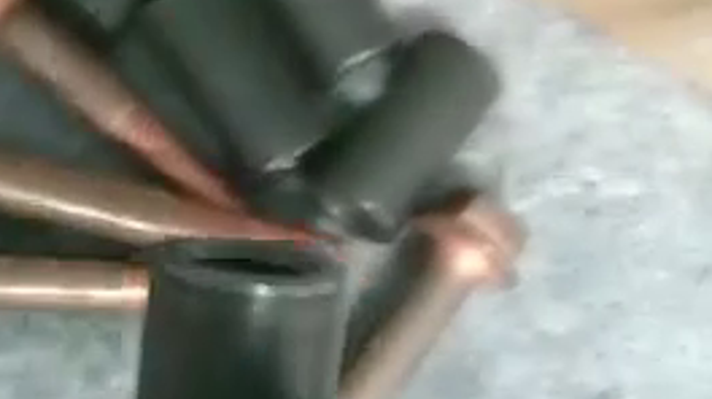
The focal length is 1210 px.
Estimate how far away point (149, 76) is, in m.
0.204
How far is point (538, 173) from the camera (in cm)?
21.5
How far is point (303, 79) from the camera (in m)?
0.196
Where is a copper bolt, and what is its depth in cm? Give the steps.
Location: (476, 233)
Opposite edges: (354, 358), (505, 211)
Apparent size = √((505 − 354)² + (358 − 211)²) = 211 px
Actual size ≈ 3.4 cm
Depth = focal length × actual size / apparent size = 1210 × 3.4 / 211 = 19.5 cm
